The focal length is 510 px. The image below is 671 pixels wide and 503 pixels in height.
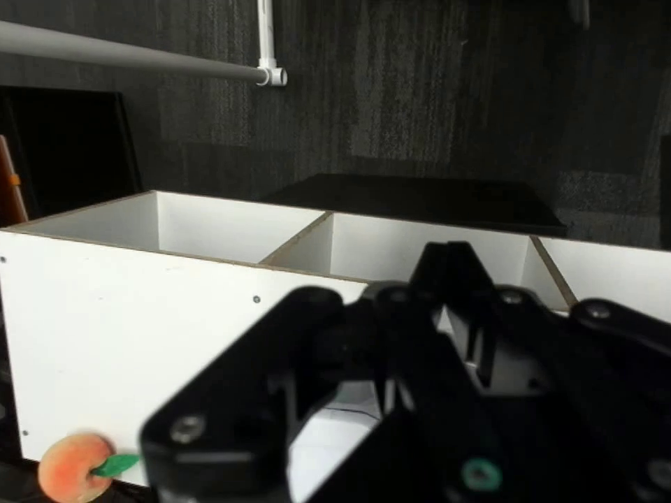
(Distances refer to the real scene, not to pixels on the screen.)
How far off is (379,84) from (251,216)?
1.837 ft

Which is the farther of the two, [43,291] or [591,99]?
[591,99]

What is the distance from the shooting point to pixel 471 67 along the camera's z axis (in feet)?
3.74

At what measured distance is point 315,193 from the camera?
40.90 inches

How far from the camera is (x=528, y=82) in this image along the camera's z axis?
1124 mm

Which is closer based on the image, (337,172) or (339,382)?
(339,382)

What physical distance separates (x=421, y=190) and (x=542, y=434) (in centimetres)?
99.0

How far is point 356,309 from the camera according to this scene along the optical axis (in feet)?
0.39

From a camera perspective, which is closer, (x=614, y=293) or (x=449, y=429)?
(x=449, y=429)

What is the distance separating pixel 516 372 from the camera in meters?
0.11

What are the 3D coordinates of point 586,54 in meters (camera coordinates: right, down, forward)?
(0.537, -0.421, 1.087)

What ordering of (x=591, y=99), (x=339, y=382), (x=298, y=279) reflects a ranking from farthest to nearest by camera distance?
(x=591, y=99) → (x=298, y=279) → (x=339, y=382)

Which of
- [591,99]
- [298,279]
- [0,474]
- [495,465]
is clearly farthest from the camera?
[0,474]

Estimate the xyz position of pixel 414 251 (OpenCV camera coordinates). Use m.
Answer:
(0.117, 0.000, 0.759)

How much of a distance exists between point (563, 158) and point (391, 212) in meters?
0.53

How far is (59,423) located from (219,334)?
0.26 meters

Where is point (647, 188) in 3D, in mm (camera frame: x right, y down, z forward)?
(695, -141, 1127)

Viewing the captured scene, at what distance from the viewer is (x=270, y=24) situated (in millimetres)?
1191

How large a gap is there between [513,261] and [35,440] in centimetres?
66.0

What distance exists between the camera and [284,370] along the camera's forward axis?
0.322 ft

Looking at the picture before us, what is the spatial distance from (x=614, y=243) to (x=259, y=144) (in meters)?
0.88

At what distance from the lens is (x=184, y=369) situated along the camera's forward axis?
1.835 feet

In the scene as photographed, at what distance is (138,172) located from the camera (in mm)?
1366
